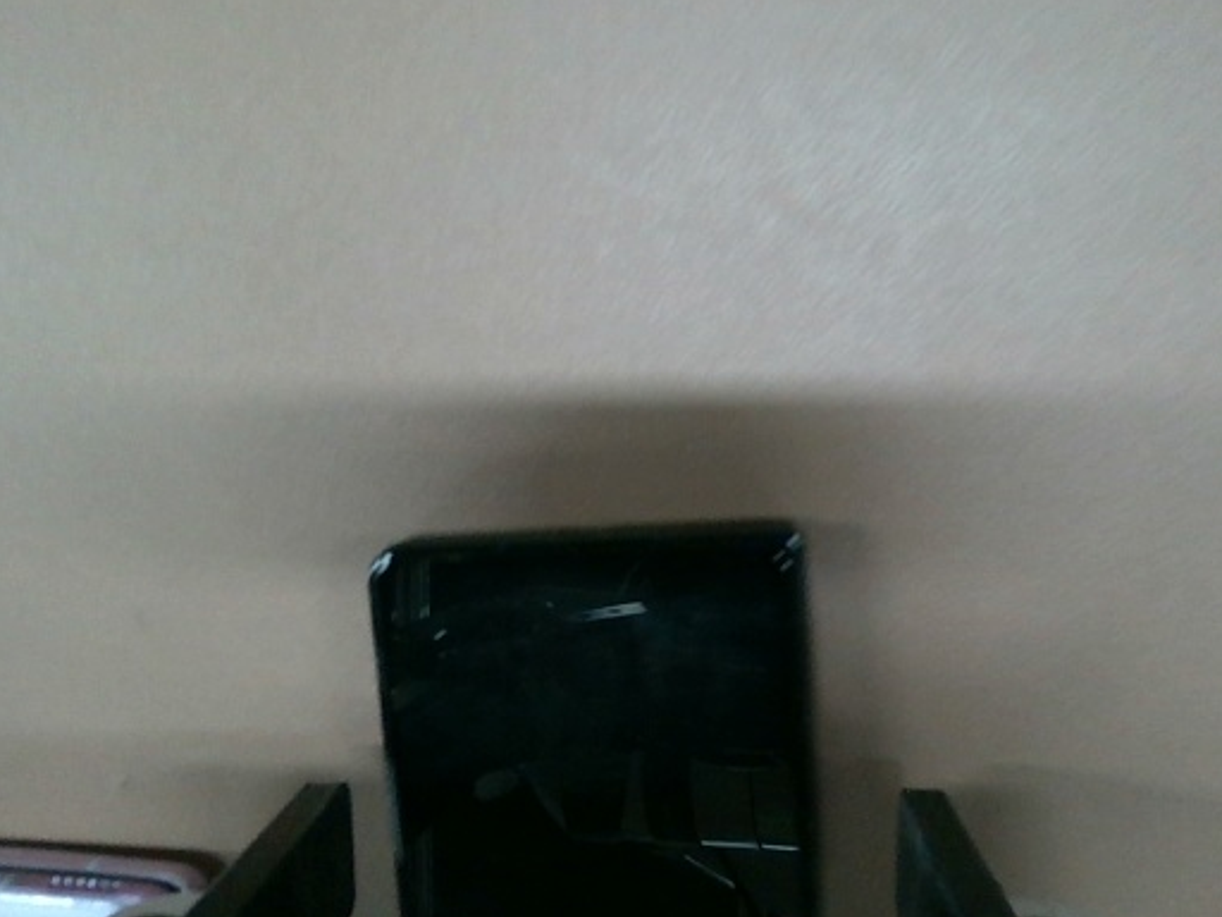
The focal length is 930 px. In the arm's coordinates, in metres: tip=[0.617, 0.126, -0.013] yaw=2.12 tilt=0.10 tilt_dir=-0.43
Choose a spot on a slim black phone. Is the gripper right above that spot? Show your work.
Slim black phone: at (600, 772)
Going straight down, the gripper lands at: (627, 809)
Error right in the image: about -0.002 m
Error up in the image: about 0.013 m
Image right, in the arm's axes = (cos(yaw), sin(yaw)) = (cos(2.12), sin(2.12)) = (-0.522, 0.853)
Image up, in the arm's axes = (-sin(yaw), cos(yaw)) = (-0.853, -0.522)
Move = error right * image right + error up * image up = -0.002 * (-0.522, 0.853) + 0.013 * (-0.853, -0.522) = (-0.010, -0.008) m
Goal = tip + move = (0.617, 0.126) + (-0.010, -0.008) = (0.607, 0.118) m
Distance to move = sqrt((-0.010)^2 + (-0.008)^2) = 0.013 m
Lined up (within 0.02 m)? 0.013 < 0.02, so yes
